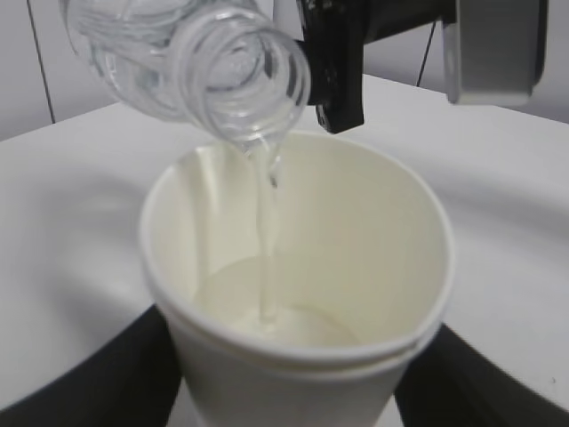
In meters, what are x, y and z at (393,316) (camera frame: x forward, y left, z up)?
(0.114, -0.028, -0.030)

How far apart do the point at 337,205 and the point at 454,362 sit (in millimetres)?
53

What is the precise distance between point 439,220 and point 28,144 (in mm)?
370

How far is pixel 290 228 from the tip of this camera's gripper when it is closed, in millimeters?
27

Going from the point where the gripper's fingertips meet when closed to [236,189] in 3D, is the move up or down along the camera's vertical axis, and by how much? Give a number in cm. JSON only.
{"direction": "up", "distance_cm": 3.4}

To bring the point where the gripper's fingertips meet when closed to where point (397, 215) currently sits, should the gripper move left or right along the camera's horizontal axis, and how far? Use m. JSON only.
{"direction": "right", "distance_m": 0.027}

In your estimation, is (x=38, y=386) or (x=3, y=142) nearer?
(x=38, y=386)

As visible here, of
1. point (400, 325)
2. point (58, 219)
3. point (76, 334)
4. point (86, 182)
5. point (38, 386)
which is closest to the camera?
point (400, 325)

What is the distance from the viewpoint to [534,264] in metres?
0.29

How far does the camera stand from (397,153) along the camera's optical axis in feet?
1.38

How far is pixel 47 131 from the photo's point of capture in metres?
0.39

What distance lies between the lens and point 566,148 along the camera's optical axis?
1.550ft

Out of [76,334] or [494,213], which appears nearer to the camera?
[76,334]

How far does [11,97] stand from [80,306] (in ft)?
0.84

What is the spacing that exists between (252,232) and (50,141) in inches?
12.46

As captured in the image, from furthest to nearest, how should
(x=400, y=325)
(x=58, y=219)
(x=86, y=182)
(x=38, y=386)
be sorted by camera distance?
(x=86, y=182) → (x=58, y=219) → (x=38, y=386) → (x=400, y=325)

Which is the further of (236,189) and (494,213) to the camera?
(494,213)

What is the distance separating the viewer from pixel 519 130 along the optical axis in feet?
1.66

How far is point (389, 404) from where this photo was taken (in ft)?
0.62

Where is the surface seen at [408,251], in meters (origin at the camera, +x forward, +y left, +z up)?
(0.109, -0.031, -0.013)

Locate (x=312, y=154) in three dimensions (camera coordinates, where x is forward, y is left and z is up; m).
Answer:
(0.122, -0.008, 0.013)

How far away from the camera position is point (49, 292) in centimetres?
23.1

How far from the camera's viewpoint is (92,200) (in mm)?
306

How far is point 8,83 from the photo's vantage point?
38.0 cm

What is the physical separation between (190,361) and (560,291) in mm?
261

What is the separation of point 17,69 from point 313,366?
0.42 metres

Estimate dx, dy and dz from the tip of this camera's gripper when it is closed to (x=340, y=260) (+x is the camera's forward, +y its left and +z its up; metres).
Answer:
(0.012, -0.014, 0.013)
